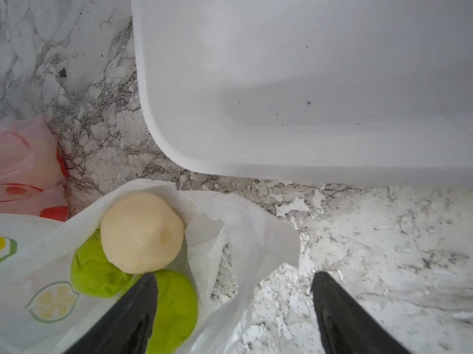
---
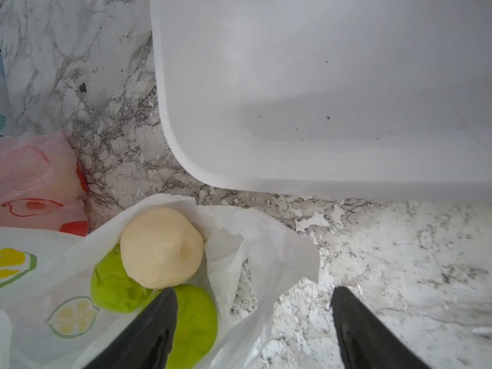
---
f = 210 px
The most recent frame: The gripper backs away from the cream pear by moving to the right.
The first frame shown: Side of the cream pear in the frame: left.
